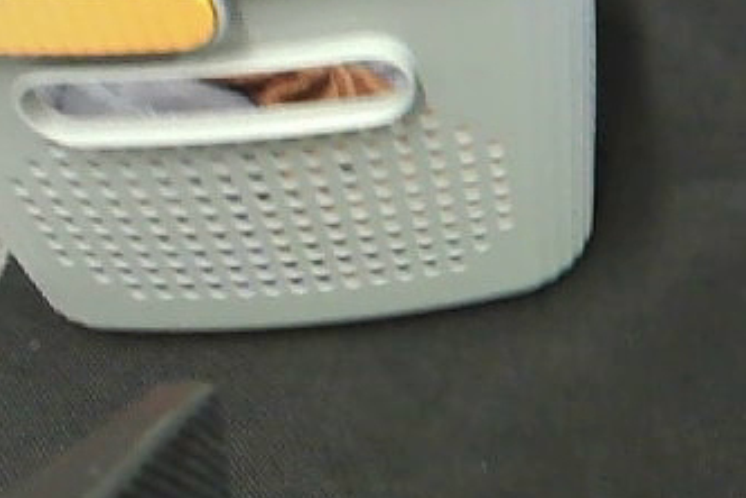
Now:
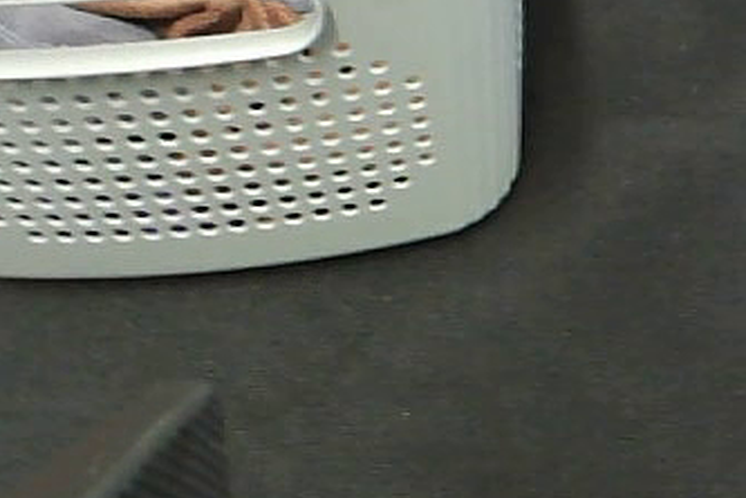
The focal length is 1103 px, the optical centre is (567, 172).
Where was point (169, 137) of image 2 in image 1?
[265, 200]
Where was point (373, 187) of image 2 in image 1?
[453, 246]
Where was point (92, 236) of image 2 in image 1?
[188, 291]
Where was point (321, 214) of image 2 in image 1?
[403, 271]
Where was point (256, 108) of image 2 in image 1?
[348, 174]
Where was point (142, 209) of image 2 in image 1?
[236, 265]
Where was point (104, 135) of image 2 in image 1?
[206, 198]
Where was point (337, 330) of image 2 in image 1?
[417, 385]
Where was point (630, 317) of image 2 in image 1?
[703, 376]
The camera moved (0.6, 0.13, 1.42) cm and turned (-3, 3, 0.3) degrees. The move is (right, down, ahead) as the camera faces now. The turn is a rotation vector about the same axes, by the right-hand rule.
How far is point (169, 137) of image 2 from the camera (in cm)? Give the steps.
Match in image 1: (265, 200)
Lens distortion: small
Without the rotation = (265, 200) rotated by (3, -3, -0.3) degrees = (202, 144)
Disparity in x = 202 - 169 = 33 px
Pixels from centre = 202 - 567 = -365 px
Depth = (focal length · move right - pixels from centre · move ahead) / disparity = (1103 · 0.6 - (-365) · 1.42) / 33 = (661.8 - (-518.3)) / 33 = 1180.1 / 33 = 35.8 cm
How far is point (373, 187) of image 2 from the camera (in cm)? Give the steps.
Match in image 1: (453, 246)
Lens distortion: small
Without the rotation = (453, 246) rotated by (3, -3, -0.3) degrees = (395, 189)
Disparity in x = 395 - 373 = 22 px
Pixels from centre = 395 - 567 = -172 px
Depth = (focal length · move right - pixels from centre · move ahead) / disparity = (1103 · 0.6 - (-172) · 1.42) / 22 = (661.8 - (-244.24)) / 22 = 906.04 / 22 = 41.2 cm
